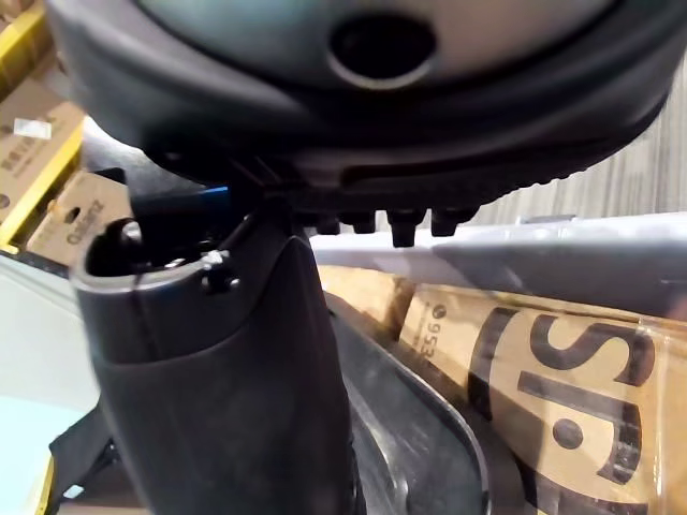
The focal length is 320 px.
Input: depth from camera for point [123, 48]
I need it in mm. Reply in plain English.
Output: It's roughly 42 mm from the lens.
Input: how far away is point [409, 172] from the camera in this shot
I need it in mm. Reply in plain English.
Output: It's 61 mm away.
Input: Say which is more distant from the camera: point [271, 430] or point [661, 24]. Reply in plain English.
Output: My answer is point [271, 430].
